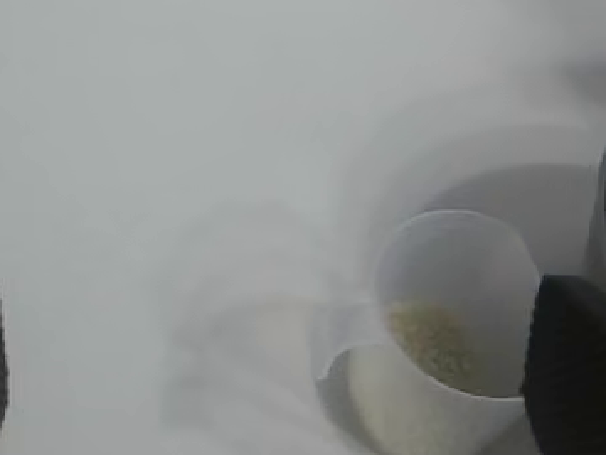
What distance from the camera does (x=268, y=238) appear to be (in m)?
0.39

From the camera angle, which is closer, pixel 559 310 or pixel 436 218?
pixel 559 310

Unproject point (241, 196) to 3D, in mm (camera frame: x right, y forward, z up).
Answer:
(-29, 404, 14)

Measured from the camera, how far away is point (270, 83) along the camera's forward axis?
44.5cm

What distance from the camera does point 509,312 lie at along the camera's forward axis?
348 mm

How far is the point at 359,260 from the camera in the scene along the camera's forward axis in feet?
1.29

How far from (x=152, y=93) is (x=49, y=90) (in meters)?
0.05

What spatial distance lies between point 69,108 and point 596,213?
9.69 inches

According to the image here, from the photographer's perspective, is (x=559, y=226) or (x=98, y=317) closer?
(x=98, y=317)

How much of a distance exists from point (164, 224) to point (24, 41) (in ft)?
0.44

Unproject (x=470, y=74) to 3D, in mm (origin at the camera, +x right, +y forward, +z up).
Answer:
(91, 468, 83)

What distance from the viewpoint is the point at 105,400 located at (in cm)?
34.4

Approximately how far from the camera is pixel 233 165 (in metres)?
0.41

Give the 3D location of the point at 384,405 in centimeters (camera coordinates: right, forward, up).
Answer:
(2.9, 32.2, -6.3)

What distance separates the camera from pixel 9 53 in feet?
1.42

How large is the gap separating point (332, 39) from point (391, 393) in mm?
223

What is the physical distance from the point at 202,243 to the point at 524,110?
0.620 feet

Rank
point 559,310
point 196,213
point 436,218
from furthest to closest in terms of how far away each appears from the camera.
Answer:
point 196,213 → point 436,218 → point 559,310

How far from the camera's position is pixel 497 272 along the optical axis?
0.34m

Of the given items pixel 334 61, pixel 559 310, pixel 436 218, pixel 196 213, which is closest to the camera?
pixel 559 310

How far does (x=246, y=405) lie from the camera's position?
35.0 centimetres

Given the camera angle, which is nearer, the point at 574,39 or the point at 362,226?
the point at 362,226
